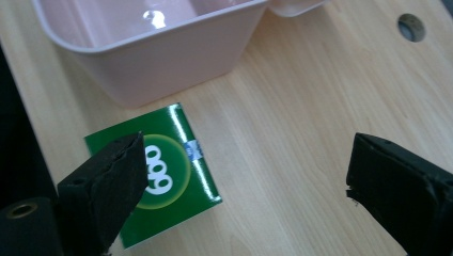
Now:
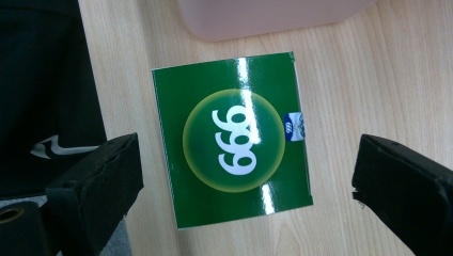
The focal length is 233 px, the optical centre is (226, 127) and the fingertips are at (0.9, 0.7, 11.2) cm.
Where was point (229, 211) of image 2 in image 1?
[160, 223]
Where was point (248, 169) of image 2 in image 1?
[167, 187]
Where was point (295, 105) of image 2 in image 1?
[191, 135]
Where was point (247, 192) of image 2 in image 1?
[170, 205]
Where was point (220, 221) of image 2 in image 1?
[156, 233]
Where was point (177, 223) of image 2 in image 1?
[124, 245]
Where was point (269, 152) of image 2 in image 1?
[180, 171]
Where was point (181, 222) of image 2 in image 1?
[125, 243]
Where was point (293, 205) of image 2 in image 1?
[207, 205]
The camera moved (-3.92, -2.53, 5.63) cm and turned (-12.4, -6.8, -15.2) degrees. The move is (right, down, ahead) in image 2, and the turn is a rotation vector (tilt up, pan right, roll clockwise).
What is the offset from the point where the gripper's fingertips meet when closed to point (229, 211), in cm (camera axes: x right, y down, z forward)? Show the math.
Match in image 1: (160, 223)
Lens distortion: small
Corrected for the turn = (160, 223) rotated by (12.4, 6.8, 15.2) degrees = (177, 152)
Disparity in y = 152 − 211 = -59 px
Pixels from centre = 152 − 127 = 25 px
Depth = (focal length × move down − pixels from centre × move ahead) ÷ disparity = (233 × (-2.53) − 25 × 5.63) ÷ (-59) = (-589.49 − 140.75) ÷ (-59) = -730.24 ÷ (-59) = 12.4 cm
Right of the camera = (x − centre x) × depth ÷ focal length = (229 − 226) × 12.4 ÷ 233 = 0.2 cm
Down from the camera = (y − centre y) × depth ÷ focal length = (211 − 127) × 12.4 ÷ 233 = 4.5 cm
From the fingertips = (right, down, depth) − fingertips = (0.2, 4.5, 12.4) − (0.9, 0.7, 11.2) = (-0.7, 3.8, 1.2) cm
Would closing now pinch that exact spot? no
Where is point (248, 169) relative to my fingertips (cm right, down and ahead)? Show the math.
Match in image 1: (167, 187)
Lens distortion: small
Corrected for the turn = (167, 187) rotated by (12.4, 6.8, 15.2) degrees = (190, 122)
Disparity in x = 190 − 248 = -58 px
Pixels from centre = 190 − 226 = -36 px
Depth = (focal length × move right − pixels from centre × move ahead) ÷ disparity = (233 × (-3.92) − (-36) × 5.63) ÷ (-58) = (-913.36 − (-202.68)) ÷ (-58) = -710.68 ÷ (-58) = 12.3 cm
Right of the camera = (x − centre x) × depth ÷ focal length = (248 − 226) × 12.3 ÷ 233 = 1.2 cm
Down from the camera = (y − centre y) × depth ÷ focal length = (169 − 127) × 12.3 ÷ 233 = 2.2 cm
From the fingertips = (right, down, depth) − fingertips = (1.2, 2.2, 12.3) − (0.9, 0.7, 11.2) = (0.3, 1.5, 1.1) cm
Would closing now pinch that exact spot? maybe
